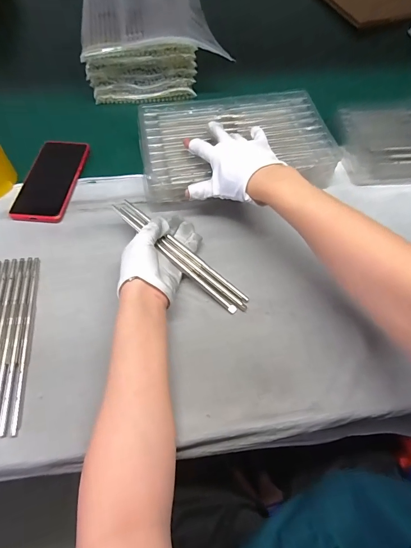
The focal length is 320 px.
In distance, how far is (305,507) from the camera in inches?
10.93

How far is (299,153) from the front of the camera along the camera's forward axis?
1.602 ft

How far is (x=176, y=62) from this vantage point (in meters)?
0.55

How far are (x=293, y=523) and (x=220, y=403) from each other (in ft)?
0.40

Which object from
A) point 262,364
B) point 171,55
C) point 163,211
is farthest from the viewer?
point 171,55

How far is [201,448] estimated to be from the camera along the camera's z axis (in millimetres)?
348

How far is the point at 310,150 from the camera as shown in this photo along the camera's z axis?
484mm

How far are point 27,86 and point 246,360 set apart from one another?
972 millimetres

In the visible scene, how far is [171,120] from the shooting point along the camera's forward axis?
50.7cm

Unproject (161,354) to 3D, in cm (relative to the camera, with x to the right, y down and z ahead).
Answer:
(-4.6, 8.4, 34.0)

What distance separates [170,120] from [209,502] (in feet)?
1.89

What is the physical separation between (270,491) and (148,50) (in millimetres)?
840

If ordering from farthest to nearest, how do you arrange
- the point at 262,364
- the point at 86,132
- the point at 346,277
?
the point at 86,132
the point at 262,364
the point at 346,277

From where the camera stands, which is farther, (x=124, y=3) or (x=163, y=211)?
(x=124, y=3)

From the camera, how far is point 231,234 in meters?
0.48

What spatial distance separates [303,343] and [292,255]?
0.13 meters

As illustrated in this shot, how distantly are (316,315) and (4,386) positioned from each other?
0.37 meters

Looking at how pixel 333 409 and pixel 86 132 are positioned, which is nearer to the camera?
pixel 333 409

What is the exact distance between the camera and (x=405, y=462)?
49.3 centimetres

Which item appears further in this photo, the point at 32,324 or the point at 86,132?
the point at 86,132

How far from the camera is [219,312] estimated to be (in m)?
0.40

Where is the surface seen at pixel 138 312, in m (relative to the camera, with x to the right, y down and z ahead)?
(-0.071, 0.040, 0.341)

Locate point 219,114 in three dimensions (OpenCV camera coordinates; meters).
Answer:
(0.022, -0.260, 0.527)
